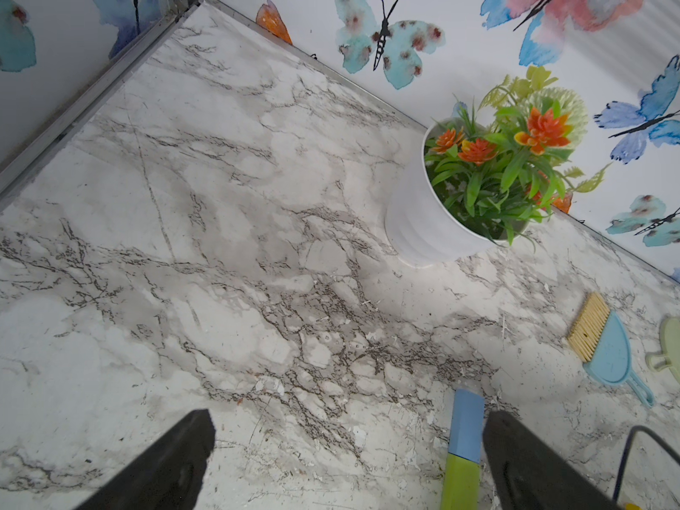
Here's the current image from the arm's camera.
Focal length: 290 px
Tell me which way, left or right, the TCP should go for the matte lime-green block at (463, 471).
Right.

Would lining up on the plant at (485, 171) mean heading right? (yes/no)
Yes.

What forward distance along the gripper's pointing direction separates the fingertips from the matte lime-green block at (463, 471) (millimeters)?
101 millimeters.

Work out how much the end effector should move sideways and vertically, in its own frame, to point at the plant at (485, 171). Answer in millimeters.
112 millimeters to the right and 44 millimeters up.

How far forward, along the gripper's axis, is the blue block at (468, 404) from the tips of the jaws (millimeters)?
146 millimeters.

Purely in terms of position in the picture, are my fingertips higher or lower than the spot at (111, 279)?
Lower.

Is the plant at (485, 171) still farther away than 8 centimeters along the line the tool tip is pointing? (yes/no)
Yes.

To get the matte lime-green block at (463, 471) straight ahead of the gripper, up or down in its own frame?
Down.

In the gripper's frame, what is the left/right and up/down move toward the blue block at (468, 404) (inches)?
5.2 inches to the right and 7.1 inches down.

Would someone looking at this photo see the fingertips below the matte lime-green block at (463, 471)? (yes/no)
No.

